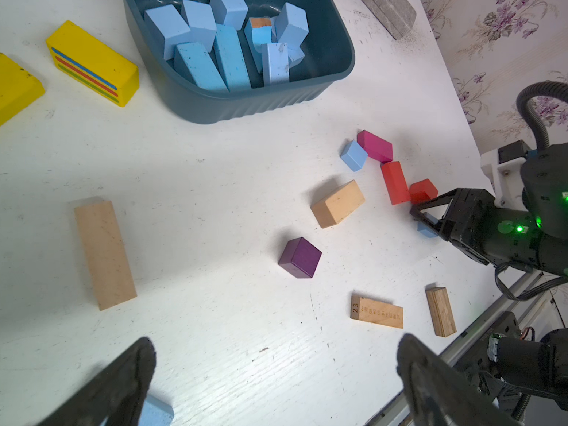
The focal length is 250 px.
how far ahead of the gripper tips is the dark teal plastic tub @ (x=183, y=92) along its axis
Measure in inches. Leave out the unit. 6.1
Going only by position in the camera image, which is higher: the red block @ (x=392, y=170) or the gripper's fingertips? the red block @ (x=392, y=170)
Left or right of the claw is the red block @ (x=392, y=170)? right
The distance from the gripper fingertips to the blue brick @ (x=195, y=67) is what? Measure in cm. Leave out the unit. 24.2
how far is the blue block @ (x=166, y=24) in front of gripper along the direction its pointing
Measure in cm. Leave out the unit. 22.0
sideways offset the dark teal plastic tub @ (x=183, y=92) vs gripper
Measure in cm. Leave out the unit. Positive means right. -7.6
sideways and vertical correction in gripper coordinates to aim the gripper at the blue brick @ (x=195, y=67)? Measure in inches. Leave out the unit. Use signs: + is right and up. -3.1, 3.7
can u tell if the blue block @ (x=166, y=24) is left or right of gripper left
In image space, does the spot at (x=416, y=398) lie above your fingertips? no
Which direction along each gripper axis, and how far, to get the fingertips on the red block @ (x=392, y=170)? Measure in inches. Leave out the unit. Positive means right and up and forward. 6.9, -1.3, 11.6
